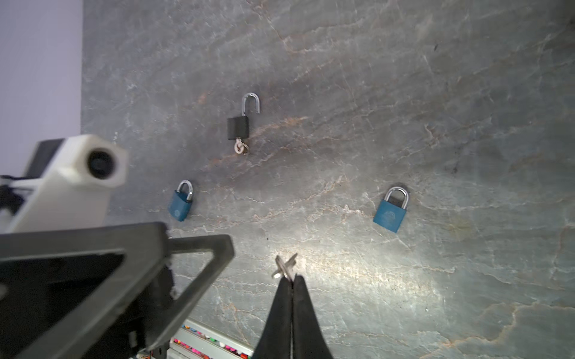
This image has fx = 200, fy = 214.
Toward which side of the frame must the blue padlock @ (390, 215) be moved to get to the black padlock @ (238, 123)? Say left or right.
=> left
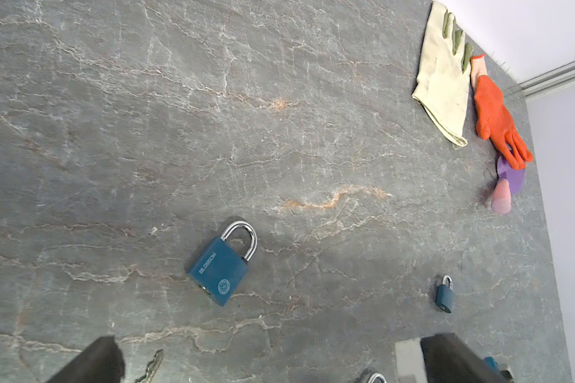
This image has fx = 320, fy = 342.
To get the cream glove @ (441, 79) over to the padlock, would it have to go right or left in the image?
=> left
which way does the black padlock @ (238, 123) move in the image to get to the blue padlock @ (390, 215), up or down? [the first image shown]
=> down
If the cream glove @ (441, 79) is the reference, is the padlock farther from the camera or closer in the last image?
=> closer
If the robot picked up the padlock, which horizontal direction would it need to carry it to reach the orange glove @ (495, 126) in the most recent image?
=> right
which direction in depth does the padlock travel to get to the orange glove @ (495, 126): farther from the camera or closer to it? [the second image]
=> farther
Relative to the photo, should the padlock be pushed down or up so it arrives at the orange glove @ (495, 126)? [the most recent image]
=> up
